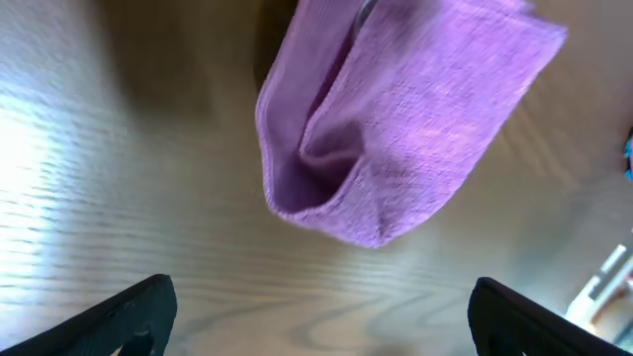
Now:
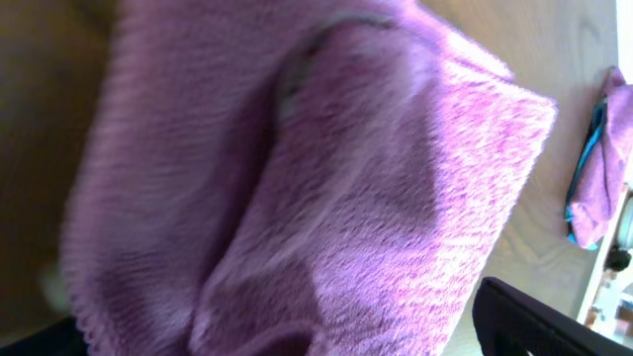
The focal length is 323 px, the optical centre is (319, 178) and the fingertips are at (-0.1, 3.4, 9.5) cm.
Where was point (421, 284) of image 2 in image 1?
[436, 154]
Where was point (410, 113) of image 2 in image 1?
[438, 33]
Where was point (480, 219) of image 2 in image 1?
[482, 112]
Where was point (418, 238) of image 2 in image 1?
[434, 120]
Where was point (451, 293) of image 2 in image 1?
[456, 164]
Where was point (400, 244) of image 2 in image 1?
[421, 122]
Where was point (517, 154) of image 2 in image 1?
[521, 68]
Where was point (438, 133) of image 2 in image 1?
[458, 48]
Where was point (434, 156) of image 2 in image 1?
[453, 64]
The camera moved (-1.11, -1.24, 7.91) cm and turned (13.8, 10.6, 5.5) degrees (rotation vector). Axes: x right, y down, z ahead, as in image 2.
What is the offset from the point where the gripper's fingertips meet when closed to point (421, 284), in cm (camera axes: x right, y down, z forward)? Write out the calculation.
Same point in image 1: (436, 154)
Lens distortion: small
Without the rotation = (436, 154) rotated by (-13.8, -10.6, -5.5) degrees = (373, 224)
Disparity in y = 224 - 284 = -60 px
Pixels from centre = 224 - 178 = 46 px
Depth = (focal length · move down - pixels from centre · move ahead) / disparity = (323 · (-1.24) - 46 · 7.91) / (-60) = (-400.52 - 363.86) / (-60) = -764.38 / (-60) = 12.7 cm
Right of the camera = (x - centre x) · depth / focal length = (421 - 319) · 12.7 / 323 = 4.0 cm
Down from the camera = (y - centre y) · depth / focal length = (284 - 178) · 12.7 / 323 = 4.2 cm
From the fingertips = (right, down, depth) - fingertips = (4.0, 4.2, 12.7) - (-0.1, 3.4, 9.5) = (4.1, 0.8, 3.2) cm
Is that point where the fingertips would close? no
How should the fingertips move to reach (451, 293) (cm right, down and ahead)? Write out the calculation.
Same point in image 1: (456, 164)
Lens distortion: small
Without the rotation = (456, 164) rotated by (-13.8, -10.6, -5.5) degrees = (393, 231)
Disparity in y = 231 - 293 = -62 px
Pixels from centre = 231 - 178 = 53 px
Depth = (focal length · move down - pixels from centre · move ahead) / disparity = (323 · (-1.24) - 53 · 7.91) / (-62) = (-400.52 - 419.23) / (-62) = -819.75 / (-62) = 13.2 cm
Right of the camera = (x - centre x) · depth / focal length = (451 - 319) · 13.2 / 323 = 5.4 cm
Down from the camera = (y - centre y) · depth / focal length = (293 - 178) · 13.2 / 323 = 4.7 cm
From the fingertips = (right, down, depth) - fingertips = (5.4, 4.7, 13.2) - (-0.1, 3.4, 9.5) = (5.5, 1.3, 3.7) cm
Is that point where the fingertips would close? no
